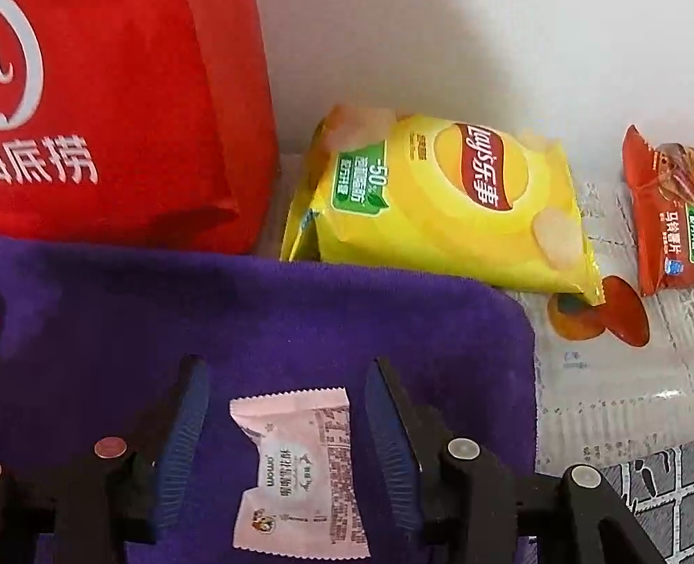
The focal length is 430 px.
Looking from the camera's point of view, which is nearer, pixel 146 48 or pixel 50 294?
pixel 146 48

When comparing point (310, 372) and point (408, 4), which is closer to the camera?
point (310, 372)

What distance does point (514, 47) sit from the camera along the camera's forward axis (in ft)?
0.80

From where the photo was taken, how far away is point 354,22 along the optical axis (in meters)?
0.24

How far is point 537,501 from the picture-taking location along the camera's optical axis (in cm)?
6.8

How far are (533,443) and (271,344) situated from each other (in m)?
0.13

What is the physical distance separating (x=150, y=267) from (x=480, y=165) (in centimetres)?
18.8

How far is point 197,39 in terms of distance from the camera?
11.9 cm

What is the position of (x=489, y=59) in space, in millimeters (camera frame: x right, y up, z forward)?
(102, 148, 253)

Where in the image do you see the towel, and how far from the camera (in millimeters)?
(278,307), 205 millimeters

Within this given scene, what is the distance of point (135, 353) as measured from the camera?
0.20 metres

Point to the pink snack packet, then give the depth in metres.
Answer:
(298, 472), 0.154 metres

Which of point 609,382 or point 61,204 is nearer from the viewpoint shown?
point 61,204

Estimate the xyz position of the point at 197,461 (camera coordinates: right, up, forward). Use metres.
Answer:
(-0.065, -0.082, 0.172)

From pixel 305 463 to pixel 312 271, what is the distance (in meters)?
0.09

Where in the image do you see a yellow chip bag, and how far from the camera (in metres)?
[445,201], 0.218 metres

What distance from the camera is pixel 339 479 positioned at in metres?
0.16

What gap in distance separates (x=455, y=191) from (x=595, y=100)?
0.17 meters

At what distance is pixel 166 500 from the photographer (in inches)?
2.66

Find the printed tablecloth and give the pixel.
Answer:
(645, 382)

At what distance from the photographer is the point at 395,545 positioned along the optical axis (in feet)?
0.51
